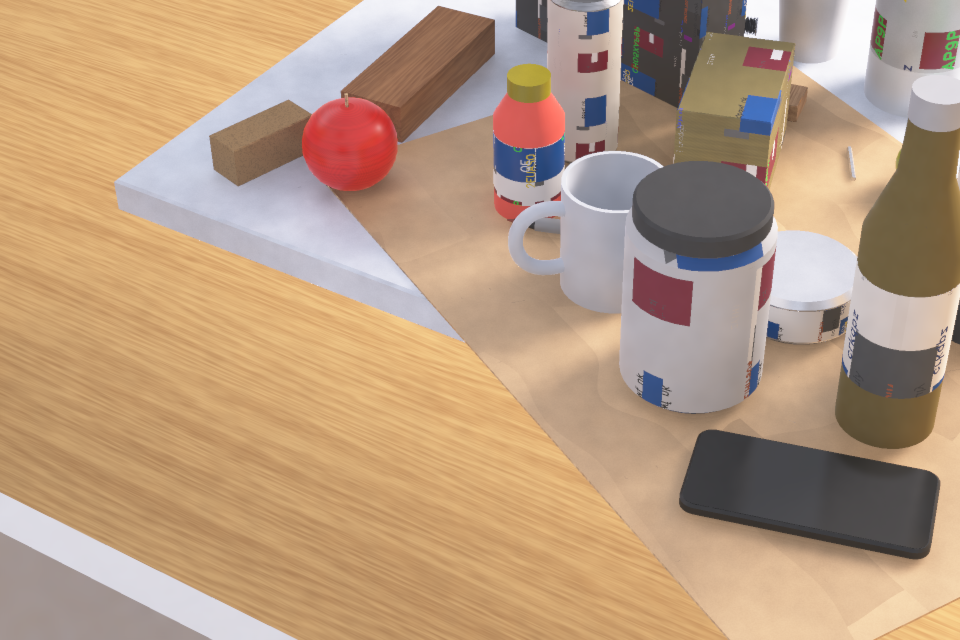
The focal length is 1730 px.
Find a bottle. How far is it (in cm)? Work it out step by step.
Position in the image: (527, 142)
Opposite edges: (493, 141), (564, 141)
Size in pixels = 564 - 493 = 71 px
Real size ≈ 4.9 cm
Distance = focal length · real size / size in pixels = 1730 · 4.9 / 71 = 119.4 cm
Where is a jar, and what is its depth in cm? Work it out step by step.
Position in the image: (697, 286)
Opposite edges: (691, 413), (705, 161)
Size in pixels = √((705 - 691)² + (413 - 161)²) = 252 px
Real size ≈ 15.3 cm
Distance = focal length · real size / size in pixels = 1730 · 15.3 / 252 = 105.0 cm
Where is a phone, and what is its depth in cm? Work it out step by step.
Position in the image: (812, 493)
Opposite edges: (687, 468), (935, 517)
Size in pixels = √((935 - 687)² + (517 - 468)²) = 253 px
Real size ≈ 14.2 cm
Distance = focal length · real size / size in pixels = 1730 · 14.2 / 253 = 97.1 cm
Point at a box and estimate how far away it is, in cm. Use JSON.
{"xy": [736, 104], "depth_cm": 119.4}
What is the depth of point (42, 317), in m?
2.134
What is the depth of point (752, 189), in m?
1.015
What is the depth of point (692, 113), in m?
1.188
